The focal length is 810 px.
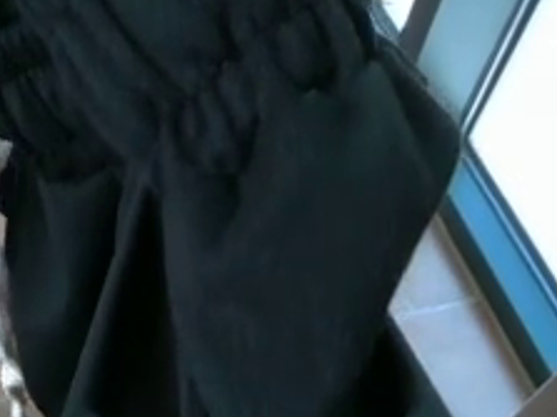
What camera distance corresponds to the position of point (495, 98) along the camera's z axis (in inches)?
58.86

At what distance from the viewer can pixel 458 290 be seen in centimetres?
144.9

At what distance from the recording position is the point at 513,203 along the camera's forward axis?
1.517 m

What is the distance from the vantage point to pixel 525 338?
1353mm
